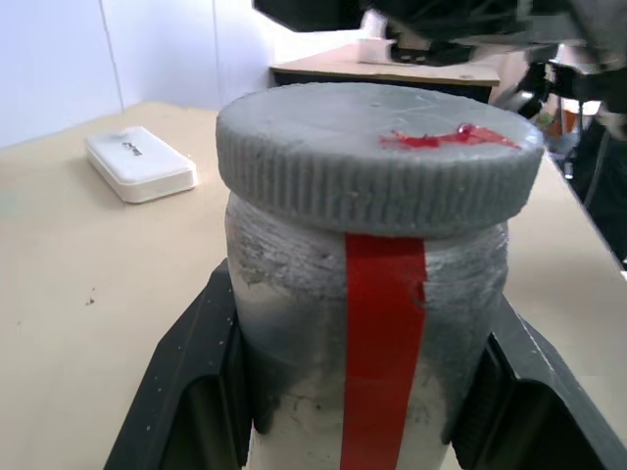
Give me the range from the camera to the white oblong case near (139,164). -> It's about 43.8 cm away.
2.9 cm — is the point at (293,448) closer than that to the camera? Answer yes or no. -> No
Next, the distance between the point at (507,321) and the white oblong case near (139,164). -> roughly 44.8 cm
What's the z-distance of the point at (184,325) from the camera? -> Around 6.5 cm.
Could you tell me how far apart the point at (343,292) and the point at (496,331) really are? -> Approximately 3.0 cm.
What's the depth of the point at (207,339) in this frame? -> Roughly 6.2 cm.
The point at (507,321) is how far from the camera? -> Depth: 6.7 cm.
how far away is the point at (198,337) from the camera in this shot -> The point at (198,337) sits about 6.2 cm away.
